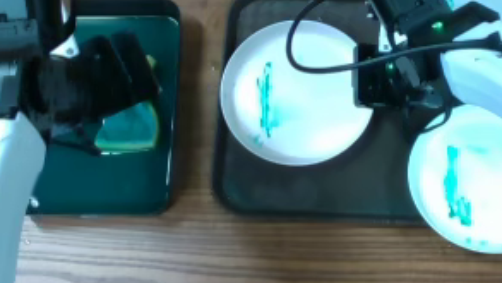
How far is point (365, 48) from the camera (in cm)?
84.1
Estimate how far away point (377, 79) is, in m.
0.840
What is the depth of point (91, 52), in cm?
69.1
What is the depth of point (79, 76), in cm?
64.6
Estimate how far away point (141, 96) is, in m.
0.714
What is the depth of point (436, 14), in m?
0.733
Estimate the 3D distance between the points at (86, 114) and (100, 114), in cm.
1.3
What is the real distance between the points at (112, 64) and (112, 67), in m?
0.003
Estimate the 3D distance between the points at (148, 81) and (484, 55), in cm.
30.5
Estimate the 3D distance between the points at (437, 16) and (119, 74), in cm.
29.5
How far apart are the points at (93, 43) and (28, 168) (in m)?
0.209
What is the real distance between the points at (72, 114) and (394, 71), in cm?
32.2
